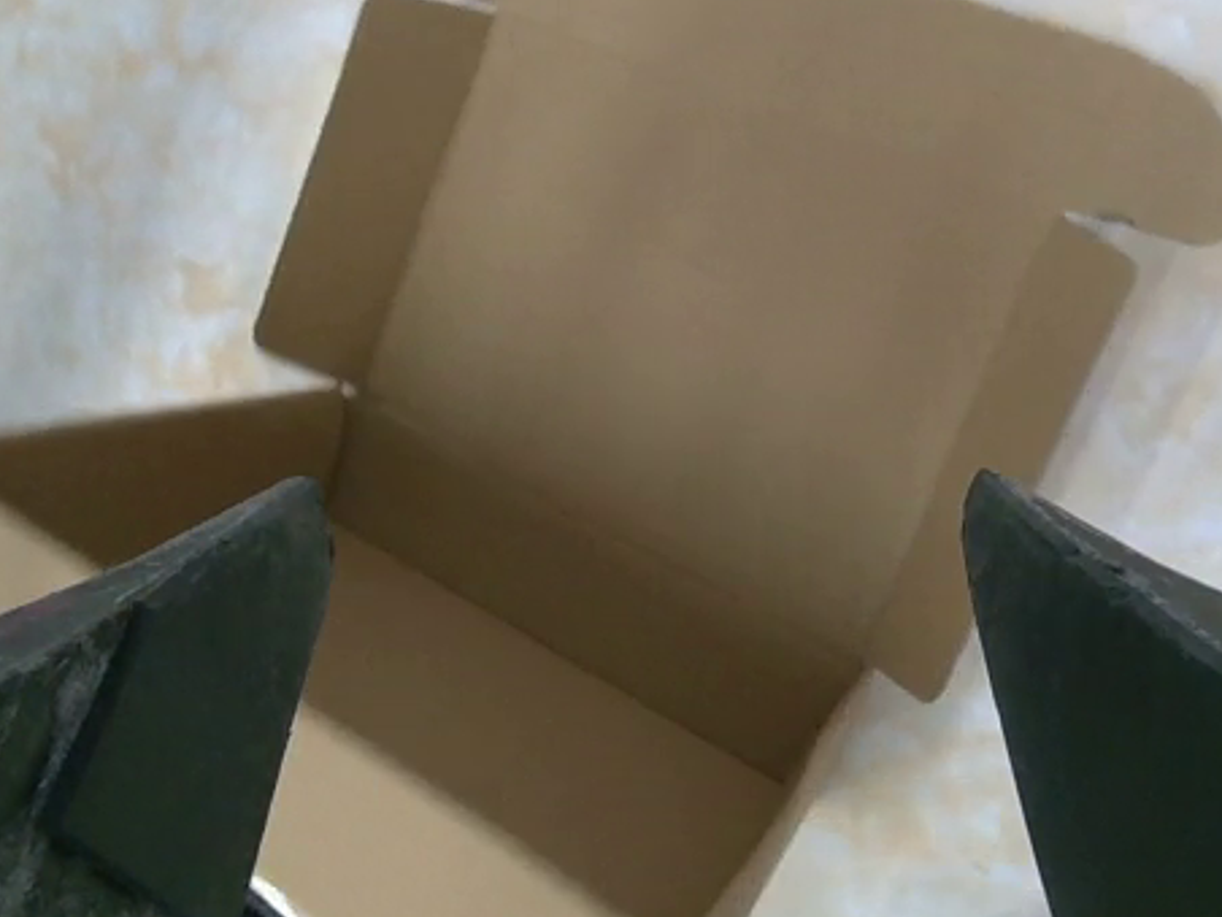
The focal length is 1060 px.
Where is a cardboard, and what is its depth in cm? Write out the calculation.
Location: (685, 266)
Endpoints: (314, 164), (951, 662)
Apparent size = sqrt((951 - 314)^2 + (662 - 164)^2) = 809 px
True size: about 31.3 cm
Depth = focal length * true size / apparent size = 1060 * 31.3 / 809 = 41.0 cm
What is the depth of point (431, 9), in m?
0.44
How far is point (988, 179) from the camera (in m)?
0.39
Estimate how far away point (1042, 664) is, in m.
0.12
